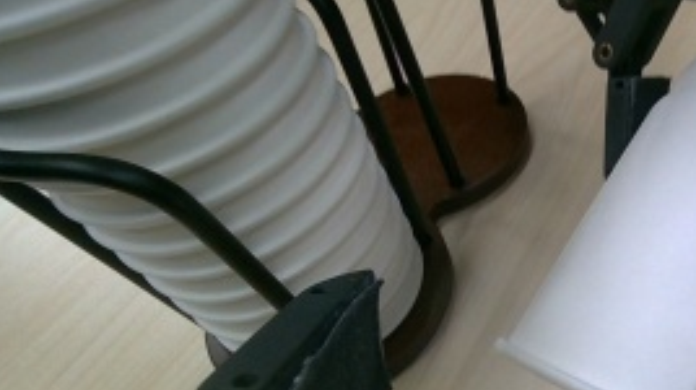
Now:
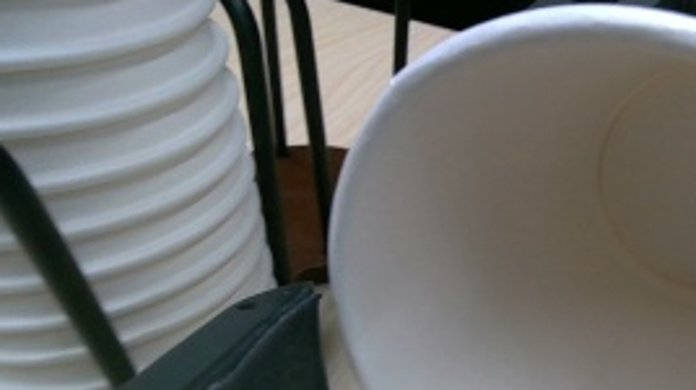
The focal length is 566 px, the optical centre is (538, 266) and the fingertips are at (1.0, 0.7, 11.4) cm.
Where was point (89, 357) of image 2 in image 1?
[258, 295]
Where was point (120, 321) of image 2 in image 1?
[271, 263]
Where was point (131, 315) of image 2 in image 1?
[277, 257]
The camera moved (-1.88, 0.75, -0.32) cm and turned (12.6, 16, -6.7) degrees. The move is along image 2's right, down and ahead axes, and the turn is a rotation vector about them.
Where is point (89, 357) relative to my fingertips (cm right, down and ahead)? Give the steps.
Match in image 1: (258, 295)
Lens distortion: small
Corrected for the turn = (258, 295) rotated by (-12.6, -16, 6.7) degrees = (-3, 392)
Disparity in x = -3 - 89 = -92 px
Pixels from centre = -3 - 538 = -541 px
Depth = (focal length * move right - pixels from centre * move ahead) / disparity = (566 * (-1.88) - (-541) * (-0.32)) / (-92) = (-1064.08 - 173.12) / (-92) = -1237.2 / (-92) = 13.4 cm
Right of the camera: about -10.8 cm
Down from the camera: about 2.2 cm
From the fingertips = (right, down, depth) - fingertips = (-10.8, 2.2, 13.4) - (1.0, 0.7, 11.4) = (-11.8, 1.5, 2.0) cm
Between the fingers? no
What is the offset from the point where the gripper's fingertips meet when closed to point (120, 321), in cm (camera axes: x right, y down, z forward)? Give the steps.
Match in image 1: (271, 263)
Lens distortion: small
Corrected for the turn = (271, 263) rotated by (-12.6, -16, 6.7) degrees = (28, 353)
Disparity in x = 28 - 120 = -92 px
Pixels from centre = 28 - 538 = -510 px
Depth = (focal length * move right - pixels from centre * move ahead) / disparity = (566 * (-1.88) - (-510) * (-0.32)) / (-92) = (-1064.08 - 163.2) / (-92) = -1227.28 / (-92) = 13.3 cm
Right of the camera = (x - centre x) * depth / focal length = (120 - 538) * 13.3 / 566 = -9.8 cm
Down from the camera = (y - centre y) * depth / focal length = (321 - 266) * 13.3 / 566 = 1.3 cm
From the fingertips = (right, down, depth) - fingertips = (-9.8, 1.3, 13.3) - (1.0, 0.7, 11.4) = (-10.8, 0.6, 1.9) cm
Between the fingers? no
